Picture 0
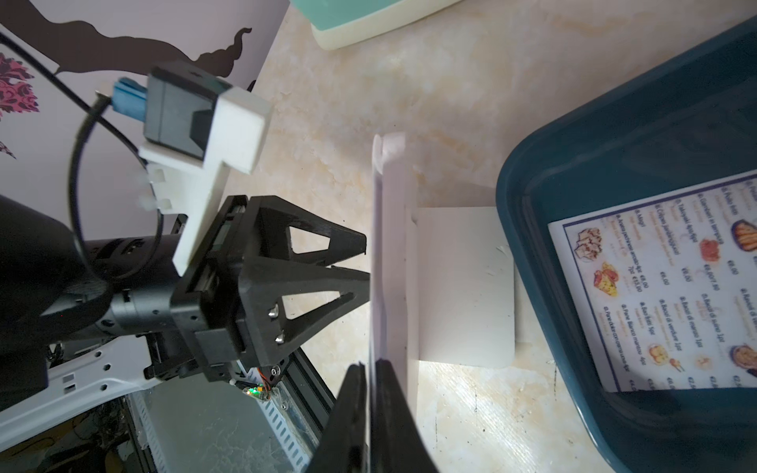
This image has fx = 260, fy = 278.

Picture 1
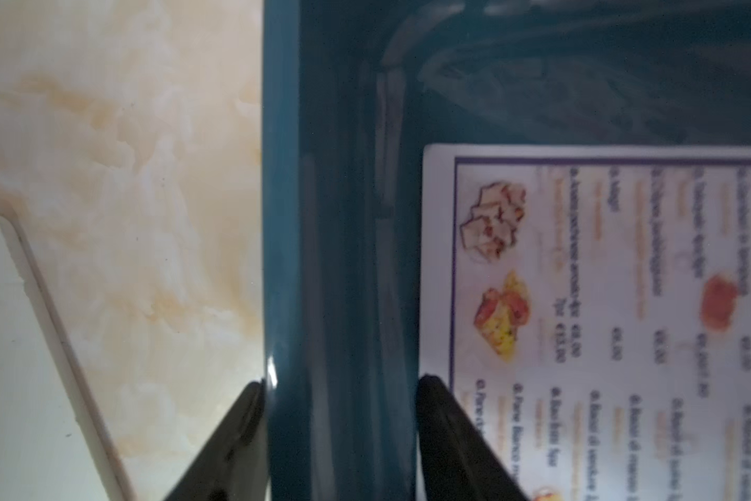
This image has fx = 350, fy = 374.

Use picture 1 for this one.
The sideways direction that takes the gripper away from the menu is left.
